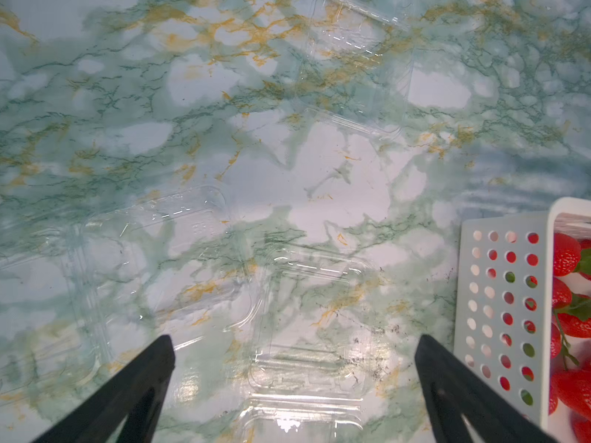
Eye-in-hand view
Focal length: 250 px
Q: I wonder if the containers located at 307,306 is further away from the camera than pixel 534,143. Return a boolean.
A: False
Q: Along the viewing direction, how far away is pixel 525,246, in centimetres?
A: Roughly 19.5 cm
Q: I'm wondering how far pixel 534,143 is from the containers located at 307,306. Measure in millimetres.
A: Roughly 297 mm
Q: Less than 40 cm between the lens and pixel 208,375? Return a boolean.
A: True
